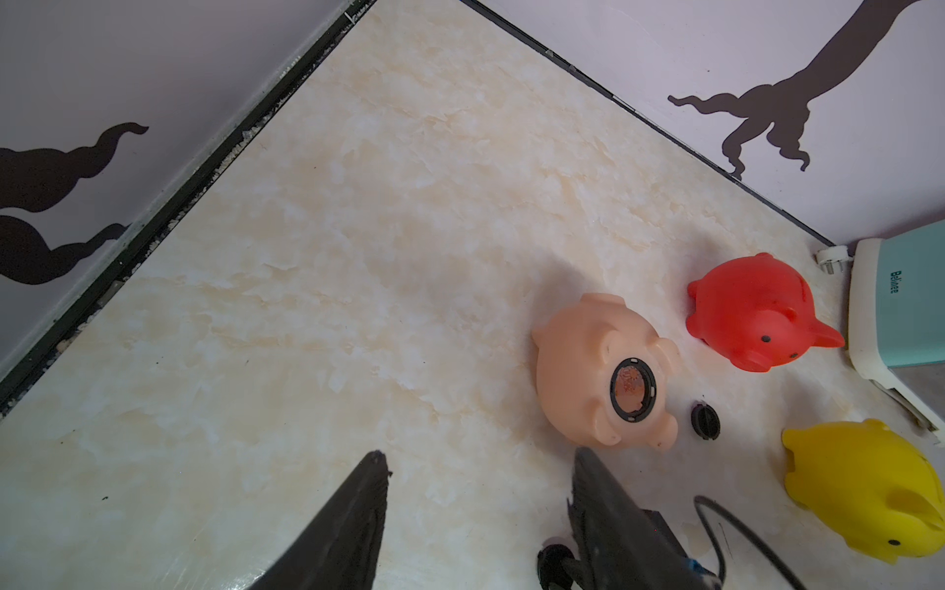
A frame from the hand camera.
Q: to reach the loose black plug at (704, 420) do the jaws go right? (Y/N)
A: Y
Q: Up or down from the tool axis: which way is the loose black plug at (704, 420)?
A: down
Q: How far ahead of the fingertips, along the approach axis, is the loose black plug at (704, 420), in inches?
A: around 7.9 inches
